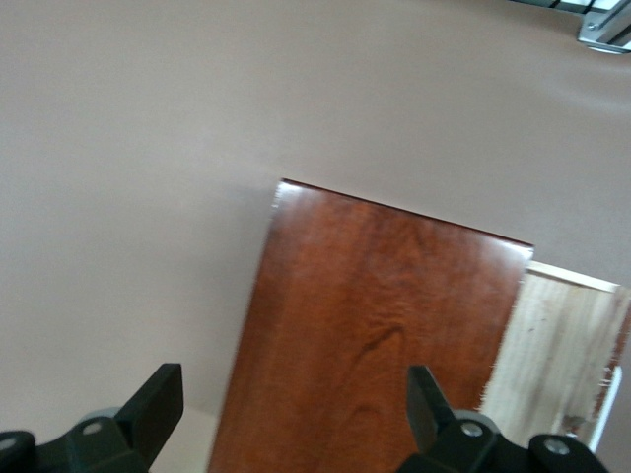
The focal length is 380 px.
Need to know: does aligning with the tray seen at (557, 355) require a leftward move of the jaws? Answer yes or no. no
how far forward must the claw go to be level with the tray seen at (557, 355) 256 millimeters
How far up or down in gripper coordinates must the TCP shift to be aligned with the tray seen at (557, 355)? down 89 millimeters
